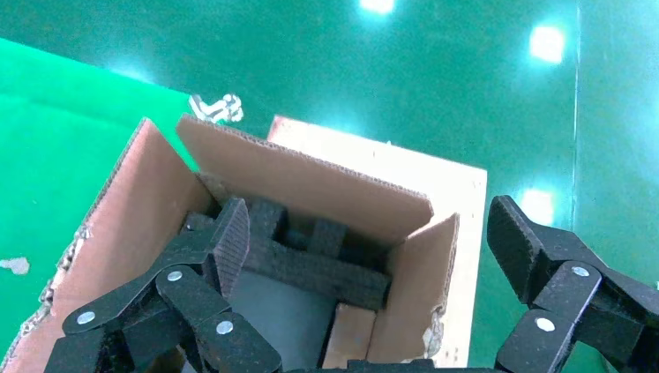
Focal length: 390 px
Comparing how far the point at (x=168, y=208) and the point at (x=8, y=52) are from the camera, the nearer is the point at (x=168, y=208).
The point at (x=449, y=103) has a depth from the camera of 556 mm.
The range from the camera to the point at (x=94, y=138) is 515 mm.
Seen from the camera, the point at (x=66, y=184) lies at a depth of 496 mm.
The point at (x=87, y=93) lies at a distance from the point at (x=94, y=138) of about 68 mm.
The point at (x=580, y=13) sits 611 mm from the camera.
